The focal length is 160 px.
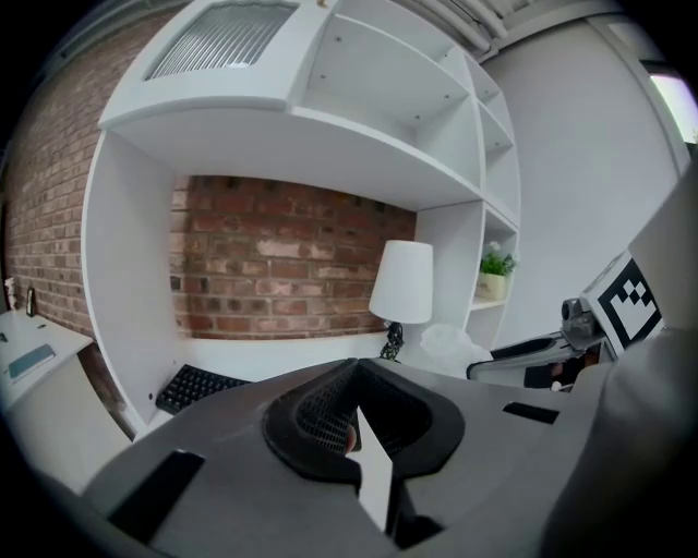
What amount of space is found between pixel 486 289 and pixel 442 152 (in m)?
0.424

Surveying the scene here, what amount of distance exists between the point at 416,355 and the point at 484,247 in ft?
1.274

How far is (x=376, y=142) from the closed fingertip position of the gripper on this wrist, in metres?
0.255

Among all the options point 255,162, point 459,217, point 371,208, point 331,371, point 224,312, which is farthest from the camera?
point 371,208

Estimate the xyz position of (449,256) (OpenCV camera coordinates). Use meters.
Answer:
(0.247, -0.055, 0.388)

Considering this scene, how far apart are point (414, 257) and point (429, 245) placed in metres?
0.045

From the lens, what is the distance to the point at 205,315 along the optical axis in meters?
0.388

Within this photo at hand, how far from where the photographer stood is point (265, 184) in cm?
38.9

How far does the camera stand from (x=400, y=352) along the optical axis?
542 millimetres

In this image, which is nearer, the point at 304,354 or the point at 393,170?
the point at 393,170

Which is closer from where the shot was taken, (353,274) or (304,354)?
(304,354)

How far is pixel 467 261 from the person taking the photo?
0.342 metres

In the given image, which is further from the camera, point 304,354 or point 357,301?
point 357,301

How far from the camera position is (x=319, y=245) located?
48.0cm

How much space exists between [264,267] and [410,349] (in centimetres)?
51.6

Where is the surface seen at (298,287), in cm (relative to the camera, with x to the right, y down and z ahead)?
(-16.6, 2.8, 48.1)

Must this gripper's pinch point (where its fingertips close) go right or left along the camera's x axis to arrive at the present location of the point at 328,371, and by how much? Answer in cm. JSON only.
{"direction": "left", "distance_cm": 2.3}

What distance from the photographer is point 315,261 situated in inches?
19.14

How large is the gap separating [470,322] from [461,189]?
20.05 inches

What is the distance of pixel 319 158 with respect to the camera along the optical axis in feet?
0.808

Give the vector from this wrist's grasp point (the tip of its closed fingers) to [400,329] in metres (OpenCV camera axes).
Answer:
(0.120, 0.088, 0.318)

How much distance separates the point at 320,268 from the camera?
49.5 cm

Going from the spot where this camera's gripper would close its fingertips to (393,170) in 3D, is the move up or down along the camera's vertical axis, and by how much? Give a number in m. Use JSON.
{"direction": "up", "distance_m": 0.248}

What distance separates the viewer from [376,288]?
0.377 meters

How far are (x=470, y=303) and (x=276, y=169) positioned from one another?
51.9 centimetres

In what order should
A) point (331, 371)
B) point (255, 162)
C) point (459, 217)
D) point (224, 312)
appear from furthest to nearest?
point (224, 312), point (459, 217), point (255, 162), point (331, 371)

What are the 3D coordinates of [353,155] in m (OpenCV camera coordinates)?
(0.001, -0.198, 0.230)
